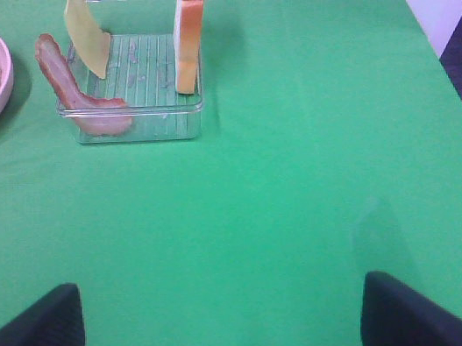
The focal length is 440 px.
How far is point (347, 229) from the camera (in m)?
0.383
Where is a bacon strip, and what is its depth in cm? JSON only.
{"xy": [53, 63], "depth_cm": 38.9}
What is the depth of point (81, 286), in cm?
35.3
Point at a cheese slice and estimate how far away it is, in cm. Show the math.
Position in the image: (187, 31)
Edge pixels: (175, 45), (199, 47)
Size in pixels = √((199 - 175)² + (47 - 45)²) = 24 px
Actual size ≈ 2.3 cm
Depth = focal length · actual size / size in pixels = 440 · 2.3 / 24 = 42.2 cm
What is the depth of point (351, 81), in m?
0.488
